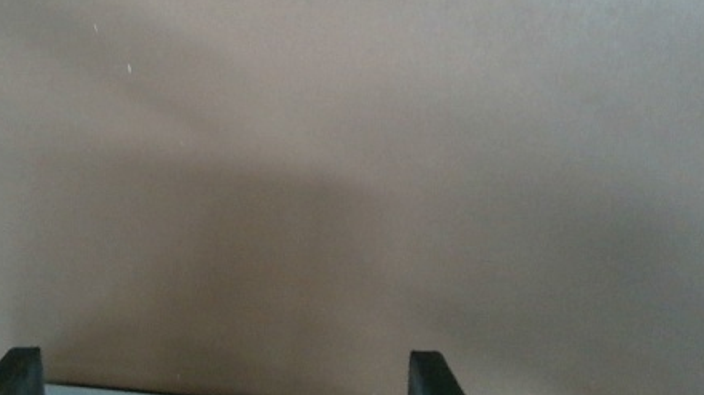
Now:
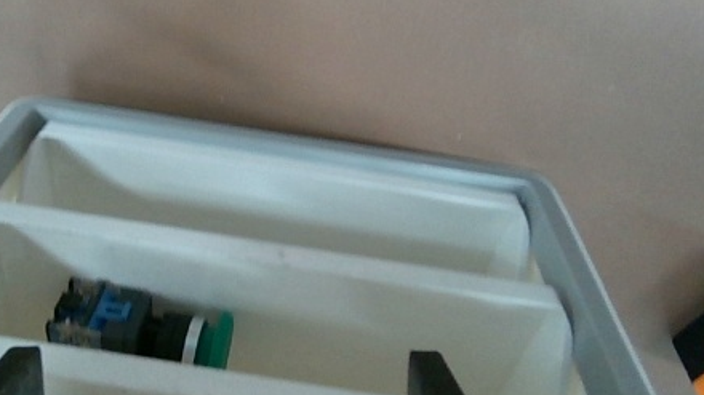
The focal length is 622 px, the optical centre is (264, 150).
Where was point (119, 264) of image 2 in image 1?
out of view
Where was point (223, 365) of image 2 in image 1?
out of view
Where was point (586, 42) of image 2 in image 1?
[469, 323]
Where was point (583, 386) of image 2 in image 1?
out of view
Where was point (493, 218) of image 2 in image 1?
out of view
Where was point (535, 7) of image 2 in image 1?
[427, 301]
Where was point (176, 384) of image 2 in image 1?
out of view
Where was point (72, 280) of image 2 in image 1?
out of view
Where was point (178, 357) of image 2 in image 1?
out of view
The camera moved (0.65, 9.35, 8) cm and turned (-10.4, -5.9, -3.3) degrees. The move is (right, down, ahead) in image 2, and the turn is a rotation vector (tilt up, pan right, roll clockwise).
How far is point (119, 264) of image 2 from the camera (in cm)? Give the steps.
In image 1: out of view, so can't triangulate
Depth ≈ 27.5 cm
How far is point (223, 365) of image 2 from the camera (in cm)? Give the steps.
In image 1: out of view, so can't triangulate
Depth ≈ 26.6 cm
